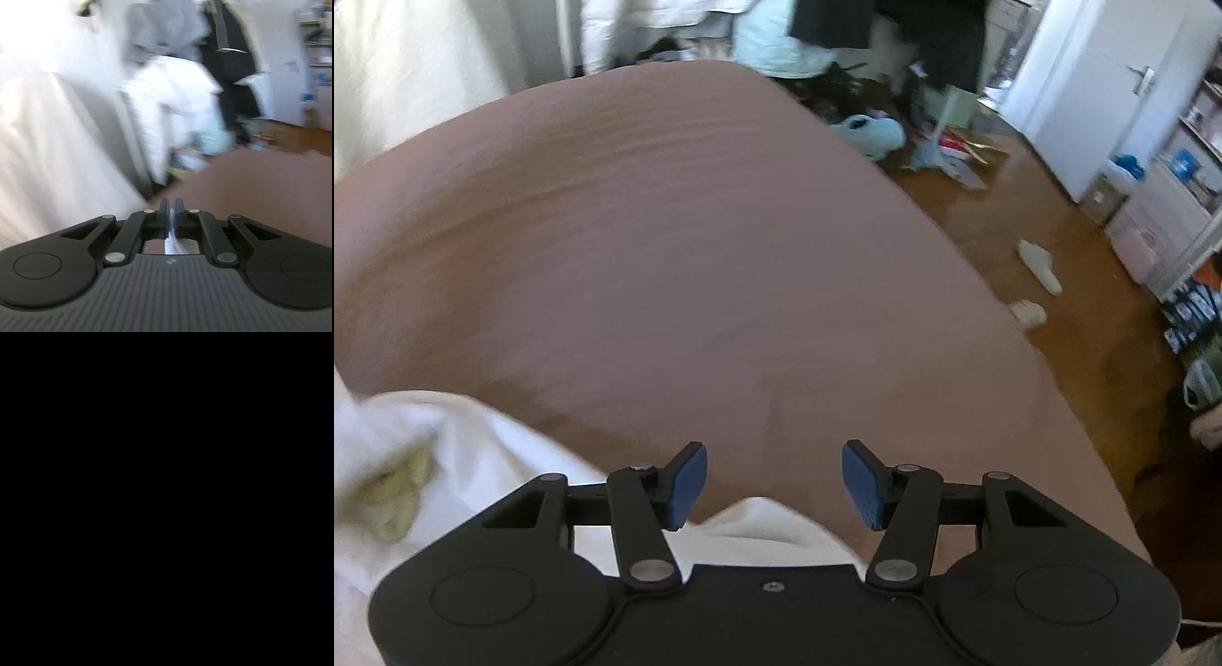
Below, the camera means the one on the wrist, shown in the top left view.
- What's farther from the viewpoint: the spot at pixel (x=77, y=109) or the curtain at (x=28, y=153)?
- the spot at pixel (x=77, y=109)
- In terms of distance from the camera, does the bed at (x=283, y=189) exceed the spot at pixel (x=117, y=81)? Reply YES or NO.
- NO
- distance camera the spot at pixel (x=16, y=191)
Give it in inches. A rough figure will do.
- 19 in
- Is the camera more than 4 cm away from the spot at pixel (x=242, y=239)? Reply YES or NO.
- YES
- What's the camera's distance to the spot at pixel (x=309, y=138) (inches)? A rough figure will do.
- 79 in
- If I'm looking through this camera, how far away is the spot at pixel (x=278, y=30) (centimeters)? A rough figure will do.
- 205 cm
